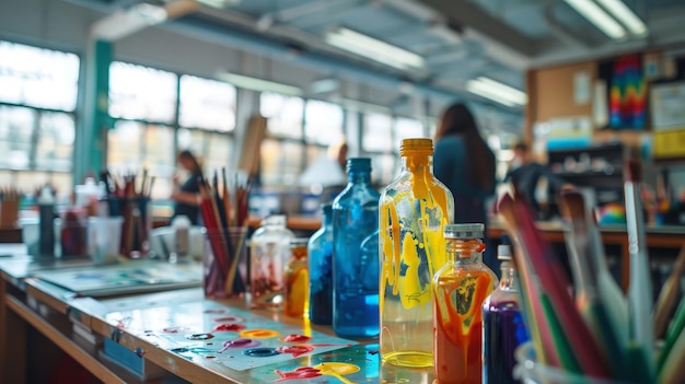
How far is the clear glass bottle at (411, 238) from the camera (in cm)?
72.4
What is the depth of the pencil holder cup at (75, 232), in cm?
192.5
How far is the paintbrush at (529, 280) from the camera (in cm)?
40.4
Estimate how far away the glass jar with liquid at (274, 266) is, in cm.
111.9
